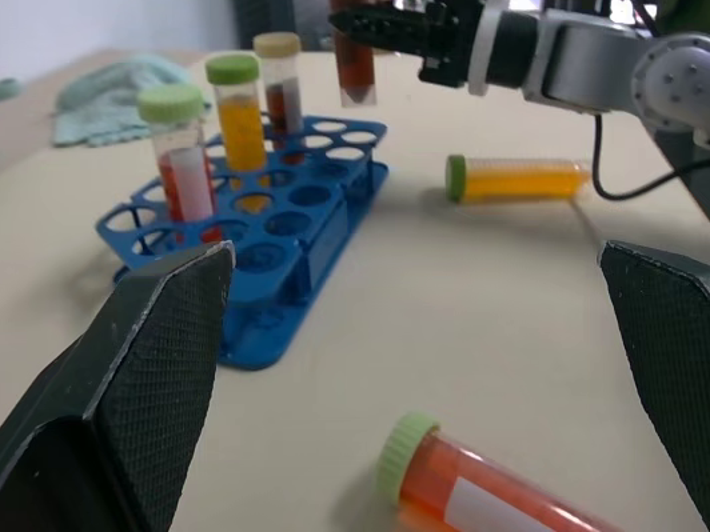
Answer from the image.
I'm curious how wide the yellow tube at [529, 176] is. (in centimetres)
3.3 centimetres
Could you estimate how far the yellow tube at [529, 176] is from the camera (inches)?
16.0 inches
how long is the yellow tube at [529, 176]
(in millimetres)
108 millimetres
